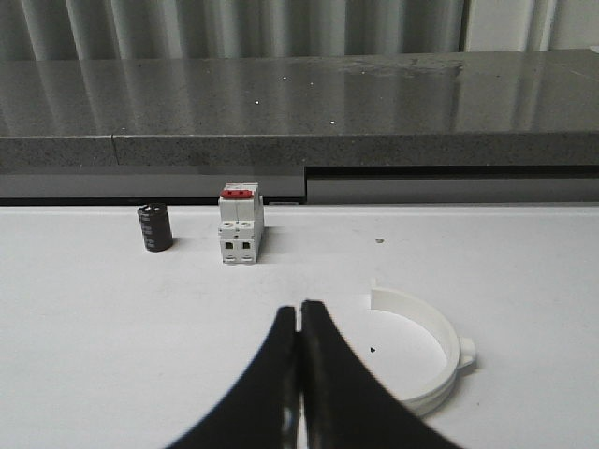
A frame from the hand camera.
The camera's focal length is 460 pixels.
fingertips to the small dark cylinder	401 mm
